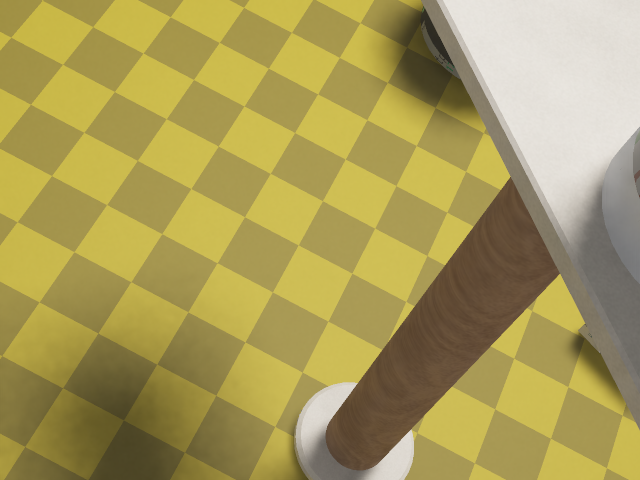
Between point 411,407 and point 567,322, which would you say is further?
point 567,322

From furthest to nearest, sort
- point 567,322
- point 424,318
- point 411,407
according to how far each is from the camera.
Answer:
point 567,322, point 411,407, point 424,318

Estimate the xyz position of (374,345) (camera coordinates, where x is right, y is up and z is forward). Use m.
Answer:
(0.027, -0.052, 0.526)

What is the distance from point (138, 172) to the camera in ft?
1.775

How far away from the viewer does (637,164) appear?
230 mm

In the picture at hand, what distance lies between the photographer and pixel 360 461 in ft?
1.552

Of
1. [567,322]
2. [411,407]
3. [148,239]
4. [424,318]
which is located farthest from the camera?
[567,322]

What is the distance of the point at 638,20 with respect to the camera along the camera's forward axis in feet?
0.910

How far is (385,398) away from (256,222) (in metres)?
0.157

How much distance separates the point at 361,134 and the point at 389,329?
117mm

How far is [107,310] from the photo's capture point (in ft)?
1.644

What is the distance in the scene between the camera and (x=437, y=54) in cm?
61.6

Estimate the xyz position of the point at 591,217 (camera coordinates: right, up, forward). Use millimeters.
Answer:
(62, 5, 242)

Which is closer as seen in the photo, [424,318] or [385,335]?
[424,318]

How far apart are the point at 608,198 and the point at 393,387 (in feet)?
0.596

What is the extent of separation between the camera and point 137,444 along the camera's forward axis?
1.554 feet

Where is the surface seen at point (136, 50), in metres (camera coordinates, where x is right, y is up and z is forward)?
(-0.100, 0.103, 0.577)

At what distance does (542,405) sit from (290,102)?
0.211m

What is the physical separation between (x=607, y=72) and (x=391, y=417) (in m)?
0.200

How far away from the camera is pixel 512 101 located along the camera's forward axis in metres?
0.253

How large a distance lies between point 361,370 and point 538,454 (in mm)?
96

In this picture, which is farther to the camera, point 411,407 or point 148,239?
point 148,239

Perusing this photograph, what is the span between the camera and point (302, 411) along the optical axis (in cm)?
49.3
